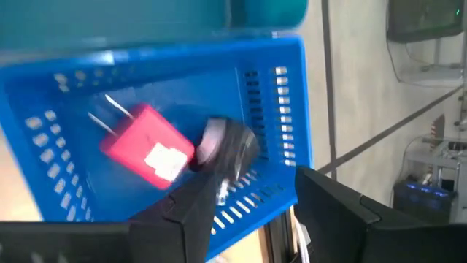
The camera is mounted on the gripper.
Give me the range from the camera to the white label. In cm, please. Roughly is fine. 13 cm.
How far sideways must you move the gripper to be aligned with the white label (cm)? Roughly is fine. Left by 5 cm.
